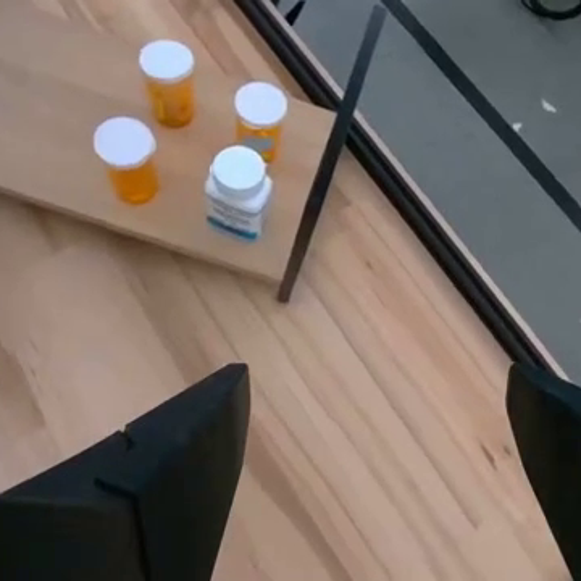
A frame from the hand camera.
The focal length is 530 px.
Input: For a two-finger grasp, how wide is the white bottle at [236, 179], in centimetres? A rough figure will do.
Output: Roughly 5cm
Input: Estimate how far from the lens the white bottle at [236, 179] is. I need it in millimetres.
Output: Roughly 397mm
